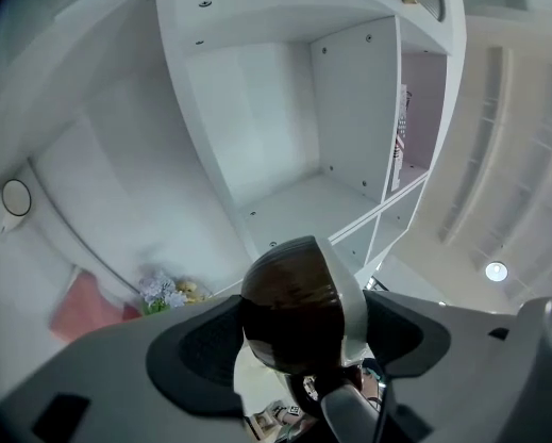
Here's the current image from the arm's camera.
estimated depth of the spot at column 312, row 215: 37.9 centimeters.
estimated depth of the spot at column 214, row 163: 15.6 centimeters.
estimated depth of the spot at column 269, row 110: 35.6 centimeters.
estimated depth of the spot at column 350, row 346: 8.0 centimeters.
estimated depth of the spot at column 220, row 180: 16.9 centimeters.
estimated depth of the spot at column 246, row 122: 35.3 centimeters.
